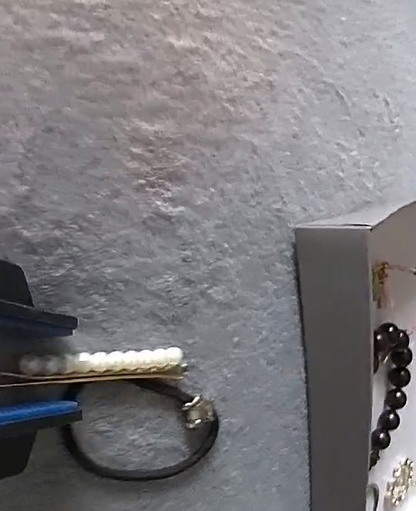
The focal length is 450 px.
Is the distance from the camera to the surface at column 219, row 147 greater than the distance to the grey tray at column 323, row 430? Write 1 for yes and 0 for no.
0
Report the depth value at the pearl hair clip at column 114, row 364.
12.9 centimeters or so.
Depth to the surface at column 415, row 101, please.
It's roughly 30.4 centimeters from the lens.
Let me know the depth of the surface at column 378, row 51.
I'd estimate 26.1 centimeters.
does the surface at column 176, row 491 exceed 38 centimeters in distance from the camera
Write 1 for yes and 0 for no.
0
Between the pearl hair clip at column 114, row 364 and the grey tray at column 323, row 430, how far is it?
Looks like 12.2 centimeters.
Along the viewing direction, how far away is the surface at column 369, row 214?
About 19.6 centimeters from the camera.
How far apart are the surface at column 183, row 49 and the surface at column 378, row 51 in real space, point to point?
That's roughly 17.0 centimeters.
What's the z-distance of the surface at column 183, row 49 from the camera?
That's 15.3 centimeters.
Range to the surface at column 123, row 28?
Roughly 13.5 centimeters.
